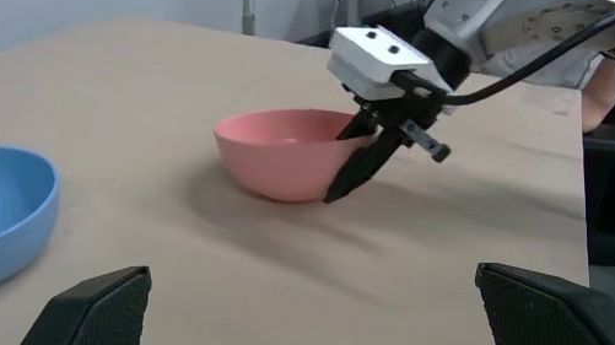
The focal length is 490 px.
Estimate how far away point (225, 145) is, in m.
0.39
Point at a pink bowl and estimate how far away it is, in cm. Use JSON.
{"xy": [279, 147], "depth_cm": 36.2}
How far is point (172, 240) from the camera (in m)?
0.36
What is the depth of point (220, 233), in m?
0.37
